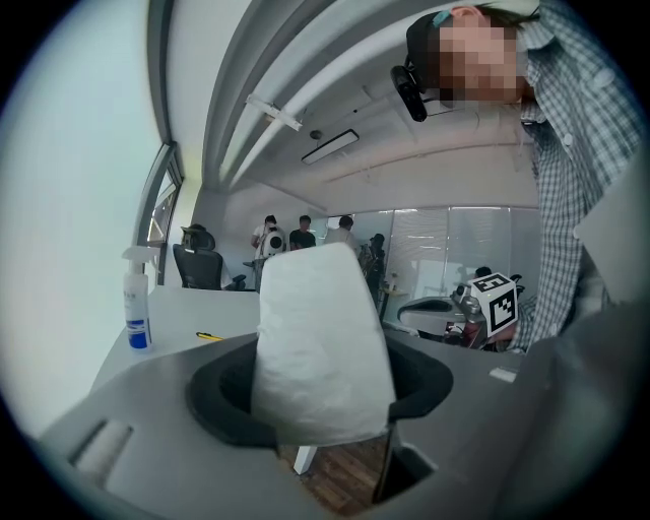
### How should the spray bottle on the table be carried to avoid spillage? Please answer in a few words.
Upright, gripped around its body.

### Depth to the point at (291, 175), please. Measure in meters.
3.62 meters.

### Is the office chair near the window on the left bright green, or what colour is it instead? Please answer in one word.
Black

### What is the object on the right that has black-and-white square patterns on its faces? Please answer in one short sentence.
It is a cube bearing fiducial markers.

